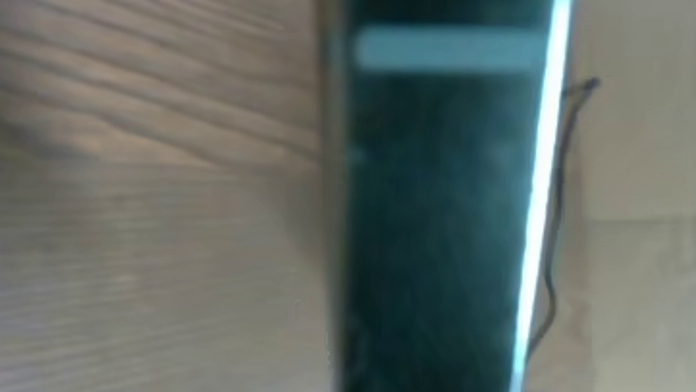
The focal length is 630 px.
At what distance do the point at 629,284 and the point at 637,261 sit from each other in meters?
0.037

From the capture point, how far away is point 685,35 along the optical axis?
86.0 centimetres

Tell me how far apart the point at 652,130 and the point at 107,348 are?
835 millimetres

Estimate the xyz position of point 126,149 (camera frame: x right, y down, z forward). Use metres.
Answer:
(-0.101, -0.021, 0.300)

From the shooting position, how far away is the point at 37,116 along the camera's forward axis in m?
0.268

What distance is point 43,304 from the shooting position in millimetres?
263

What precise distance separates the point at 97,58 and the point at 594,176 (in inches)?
31.91

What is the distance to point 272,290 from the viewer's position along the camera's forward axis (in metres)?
0.371

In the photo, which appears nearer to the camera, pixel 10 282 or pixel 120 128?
pixel 10 282

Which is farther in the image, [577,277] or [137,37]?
[577,277]

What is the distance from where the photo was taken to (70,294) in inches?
10.73

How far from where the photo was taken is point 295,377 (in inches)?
15.08

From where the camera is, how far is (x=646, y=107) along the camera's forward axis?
2.921 ft

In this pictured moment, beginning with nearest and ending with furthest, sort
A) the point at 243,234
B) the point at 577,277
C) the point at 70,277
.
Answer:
the point at 70,277 < the point at 243,234 < the point at 577,277

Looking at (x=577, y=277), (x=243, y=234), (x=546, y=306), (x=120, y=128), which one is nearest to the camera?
(x=120, y=128)

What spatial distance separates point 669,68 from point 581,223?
259mm

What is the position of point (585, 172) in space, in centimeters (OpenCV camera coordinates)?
(37.0, -3.6, 94.4)

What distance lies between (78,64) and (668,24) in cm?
84.8

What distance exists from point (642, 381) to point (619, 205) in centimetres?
26.7

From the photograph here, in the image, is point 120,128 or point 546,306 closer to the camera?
point 120,128

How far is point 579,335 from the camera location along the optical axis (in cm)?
88.5

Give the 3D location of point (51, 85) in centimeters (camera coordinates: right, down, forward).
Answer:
(-12.2, -4.5, 27.4)

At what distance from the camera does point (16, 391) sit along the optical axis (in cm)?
25.1
